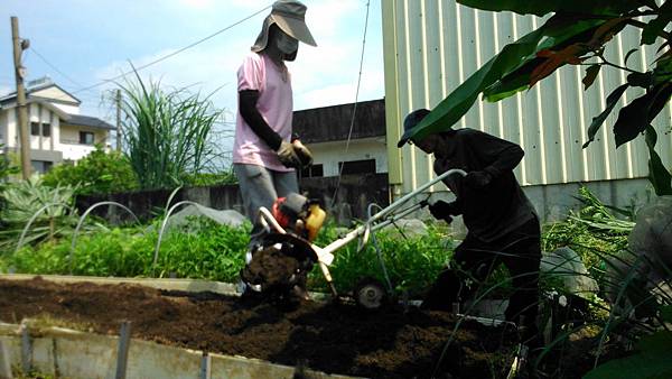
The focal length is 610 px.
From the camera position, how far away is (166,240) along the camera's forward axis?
6.18 meters

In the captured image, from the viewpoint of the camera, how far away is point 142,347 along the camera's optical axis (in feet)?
10.3

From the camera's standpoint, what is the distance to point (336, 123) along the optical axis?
47.8ft

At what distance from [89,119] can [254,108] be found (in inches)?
2263

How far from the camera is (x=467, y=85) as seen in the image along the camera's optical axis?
1.64 m

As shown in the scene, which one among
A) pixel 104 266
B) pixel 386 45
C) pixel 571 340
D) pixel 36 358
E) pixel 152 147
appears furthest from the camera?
pixel 152 147

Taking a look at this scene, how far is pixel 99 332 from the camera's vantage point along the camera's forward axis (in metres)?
3.57

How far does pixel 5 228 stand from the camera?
9.42 meters

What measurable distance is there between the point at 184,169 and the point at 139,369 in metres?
6.88

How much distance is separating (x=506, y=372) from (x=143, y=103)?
8256 mm

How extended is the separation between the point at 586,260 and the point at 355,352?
2045mm

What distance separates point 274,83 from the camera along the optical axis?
4258 millimetres

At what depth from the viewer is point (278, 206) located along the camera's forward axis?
391cm

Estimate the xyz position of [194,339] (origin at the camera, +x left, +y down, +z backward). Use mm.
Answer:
(786, 829, -3373)

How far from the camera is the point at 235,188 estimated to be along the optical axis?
8406 millimetres

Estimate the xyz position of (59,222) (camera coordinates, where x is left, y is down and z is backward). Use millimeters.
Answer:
(4113, 492, -9062)

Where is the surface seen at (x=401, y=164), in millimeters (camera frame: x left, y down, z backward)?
(-777, -299, -7215)

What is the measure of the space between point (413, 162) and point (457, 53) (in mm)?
1348

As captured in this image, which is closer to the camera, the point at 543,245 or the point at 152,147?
the point at 543,245

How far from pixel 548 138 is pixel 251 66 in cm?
383

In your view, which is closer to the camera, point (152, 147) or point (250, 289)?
point (250, 289)

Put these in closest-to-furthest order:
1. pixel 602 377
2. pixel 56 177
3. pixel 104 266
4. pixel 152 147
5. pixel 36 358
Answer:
pixel 602 377
pixel 36 358
pixel 104 266
pixel 152 147
pixel 56 177

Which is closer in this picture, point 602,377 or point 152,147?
point 602,377
